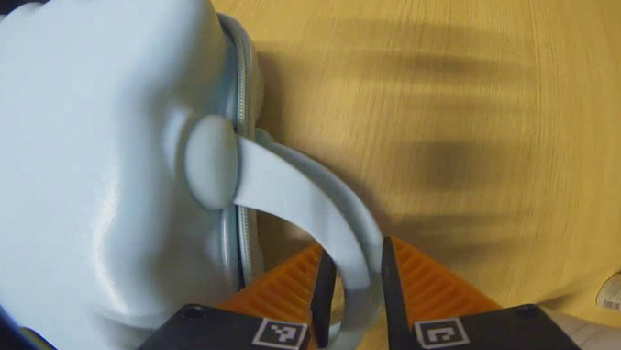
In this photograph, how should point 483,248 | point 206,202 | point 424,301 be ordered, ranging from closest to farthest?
point 424,301 < point 206,202 < point 483,248

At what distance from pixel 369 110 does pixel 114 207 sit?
6.73 inches

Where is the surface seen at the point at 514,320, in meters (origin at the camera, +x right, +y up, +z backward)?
(0.057, -0.055, -0.063)

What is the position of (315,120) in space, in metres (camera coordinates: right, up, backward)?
(0.003, 0.042, -0.201)

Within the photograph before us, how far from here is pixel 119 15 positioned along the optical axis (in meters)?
0.089

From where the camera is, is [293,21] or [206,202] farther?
[293,21]

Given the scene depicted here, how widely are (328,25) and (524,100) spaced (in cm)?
18.0

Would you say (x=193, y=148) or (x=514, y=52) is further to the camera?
(x=514, y=52)

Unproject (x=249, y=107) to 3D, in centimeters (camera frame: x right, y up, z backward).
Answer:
(-3.0, 3.6, -13.8)

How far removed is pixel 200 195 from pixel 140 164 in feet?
0.093

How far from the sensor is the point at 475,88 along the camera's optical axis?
0.193m

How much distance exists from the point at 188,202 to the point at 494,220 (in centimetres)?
20.0

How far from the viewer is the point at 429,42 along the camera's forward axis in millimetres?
197

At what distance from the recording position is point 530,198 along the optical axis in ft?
0.606

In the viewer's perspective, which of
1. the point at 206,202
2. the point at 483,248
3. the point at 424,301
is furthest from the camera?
the point at 483,248

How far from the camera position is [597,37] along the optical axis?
17.9cm

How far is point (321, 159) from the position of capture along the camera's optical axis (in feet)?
0.648

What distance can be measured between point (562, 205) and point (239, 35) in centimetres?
28.1

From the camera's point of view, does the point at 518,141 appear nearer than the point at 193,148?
No

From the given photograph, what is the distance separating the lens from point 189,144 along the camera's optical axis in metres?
0.104

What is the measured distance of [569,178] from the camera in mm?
182

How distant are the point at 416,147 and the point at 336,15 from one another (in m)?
0.139

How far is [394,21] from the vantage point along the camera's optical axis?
0.201 m
